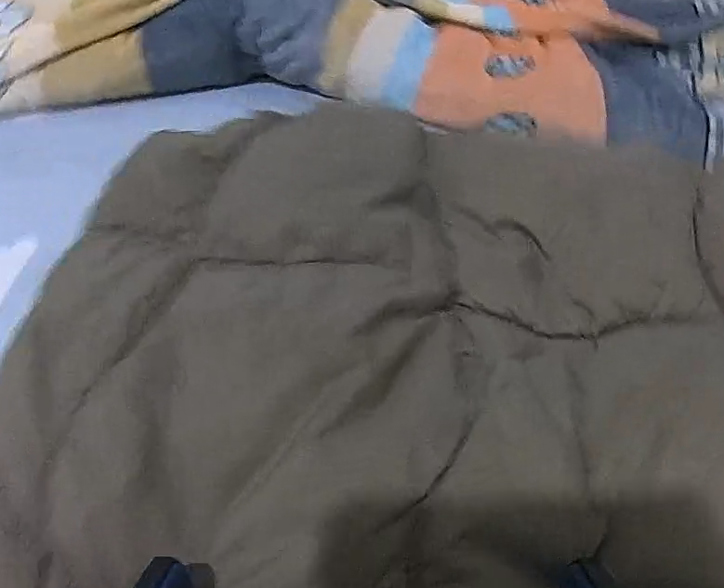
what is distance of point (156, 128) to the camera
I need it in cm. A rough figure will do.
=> 47
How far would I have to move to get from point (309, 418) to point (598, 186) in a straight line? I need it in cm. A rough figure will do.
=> 13
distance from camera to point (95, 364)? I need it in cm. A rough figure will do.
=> 15
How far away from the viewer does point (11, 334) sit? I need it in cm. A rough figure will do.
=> 27
